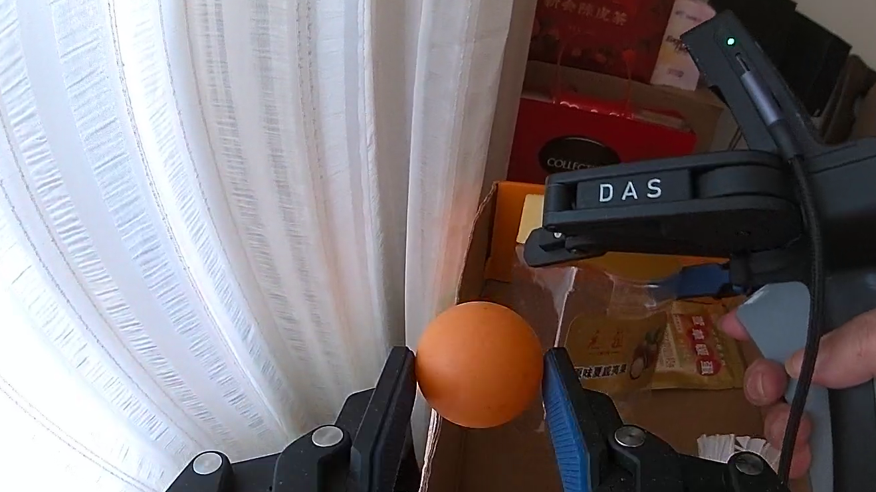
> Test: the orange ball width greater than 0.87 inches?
yes
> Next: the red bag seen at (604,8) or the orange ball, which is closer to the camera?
the orange ball
